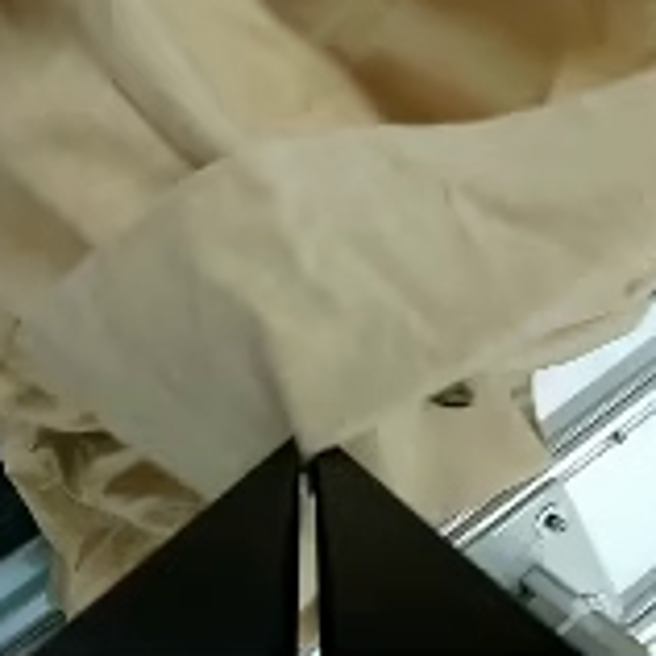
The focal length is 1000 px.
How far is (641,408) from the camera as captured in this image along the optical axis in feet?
1.716

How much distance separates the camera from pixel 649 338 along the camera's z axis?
0.516 m

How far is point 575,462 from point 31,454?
274mm

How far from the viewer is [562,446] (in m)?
0.509

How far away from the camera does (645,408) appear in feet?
1.721

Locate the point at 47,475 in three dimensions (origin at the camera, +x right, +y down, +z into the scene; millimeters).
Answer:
(-109, 57, 384)

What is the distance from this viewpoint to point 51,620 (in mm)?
432

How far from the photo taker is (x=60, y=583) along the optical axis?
0.396 meters

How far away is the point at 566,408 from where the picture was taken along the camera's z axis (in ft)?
1.653

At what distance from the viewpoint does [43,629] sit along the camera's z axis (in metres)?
0.428

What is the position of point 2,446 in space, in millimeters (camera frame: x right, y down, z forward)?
(-125, 46, 378)

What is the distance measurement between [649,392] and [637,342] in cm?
2.8

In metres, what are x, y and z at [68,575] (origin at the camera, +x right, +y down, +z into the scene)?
(-0.101, 0.097, 0.386)

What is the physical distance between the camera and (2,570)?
1.367 ft

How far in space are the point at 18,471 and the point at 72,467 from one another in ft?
0.067
